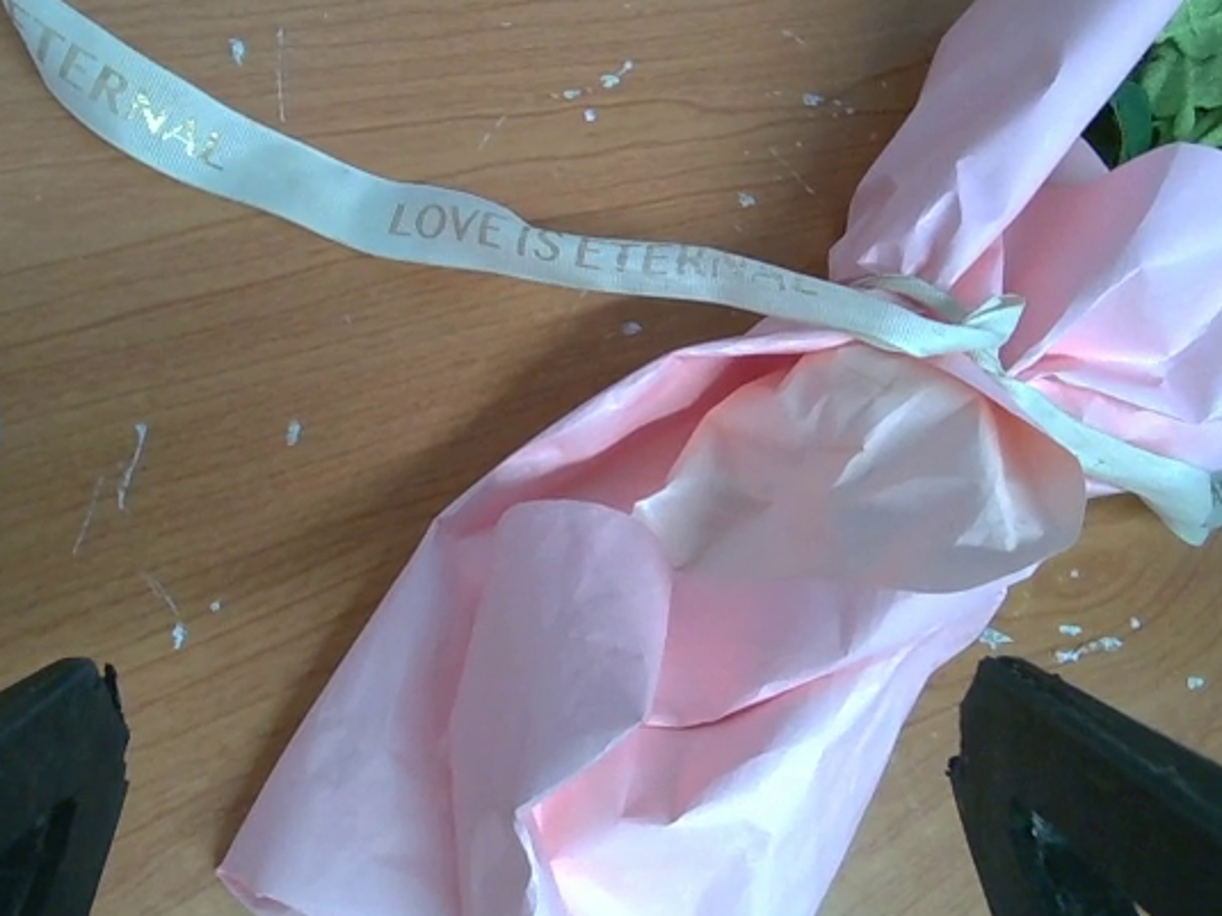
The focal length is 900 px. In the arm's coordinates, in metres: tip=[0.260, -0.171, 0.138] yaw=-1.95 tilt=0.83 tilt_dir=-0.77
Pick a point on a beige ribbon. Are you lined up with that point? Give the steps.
Beige ribbon: at (489, 229)
Where the gripper would land if it went straight down: (346, 698)
Gap right in the picture ~ 0.029 m
Gap up in the picture ~ 0.115 m
Picture right, in the arm's axes = (cos(yaw), sin(yaw)) = (cos(-1.95), sin(-1.95)) = (-0.370, -0.929)
Picture up, in the arm's axes = (-sin(yaw), cos(yaw)) = (0.929, -0.370)
Move = gap right * picture right + gap up * picture up = 0.029 * (-0.370, -0.929) + 0.115 * (0.929, -0.370) = (0.096, -0.069) m
New position = tip + move = (0.260, -0.171) + (0.096, -0.069) = (0.356, -0.240) m
Length of the move = sqrt(0.096**2 + (-0.069)**2) = 0.118 m
Lined up (within 0.02 m)? 0.118 >= 0.02, so no
